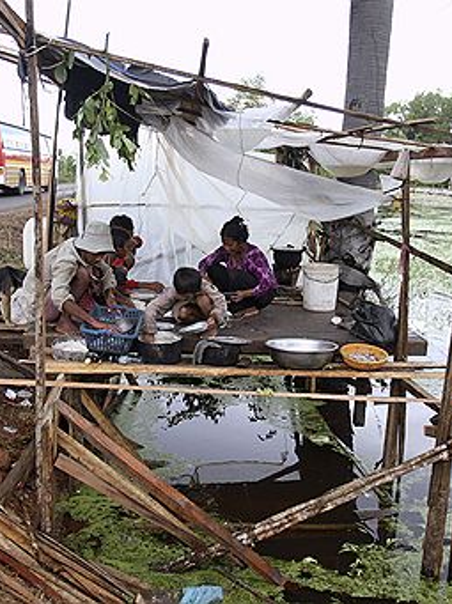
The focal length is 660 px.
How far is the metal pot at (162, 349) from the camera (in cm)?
423.0
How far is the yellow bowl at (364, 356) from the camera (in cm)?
446.3
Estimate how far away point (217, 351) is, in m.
4.266
